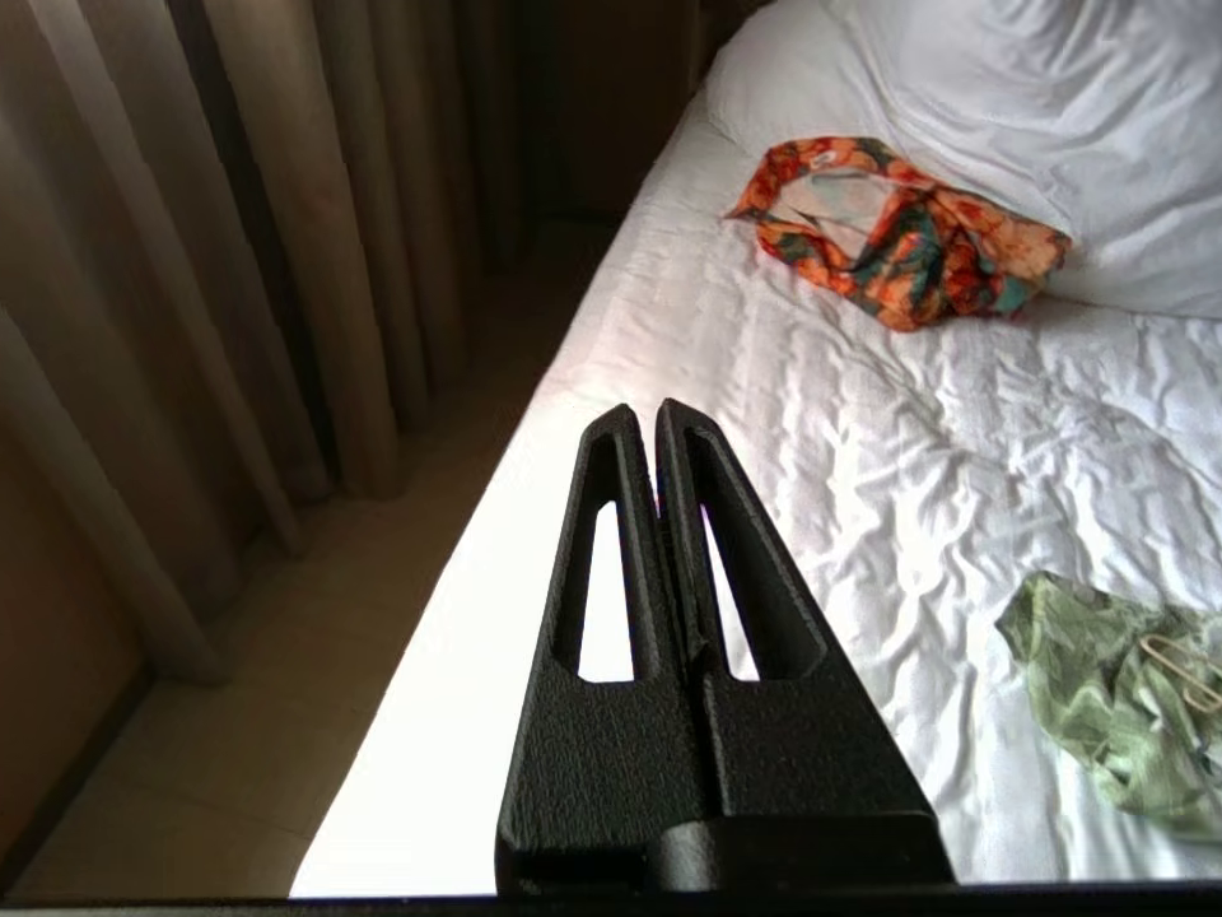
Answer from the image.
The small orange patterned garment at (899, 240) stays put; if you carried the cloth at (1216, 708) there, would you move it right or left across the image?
left
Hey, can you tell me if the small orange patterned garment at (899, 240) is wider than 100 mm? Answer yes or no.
yes
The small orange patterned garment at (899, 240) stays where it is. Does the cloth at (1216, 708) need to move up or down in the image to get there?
up
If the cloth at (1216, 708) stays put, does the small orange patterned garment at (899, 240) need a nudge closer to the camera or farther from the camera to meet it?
closer
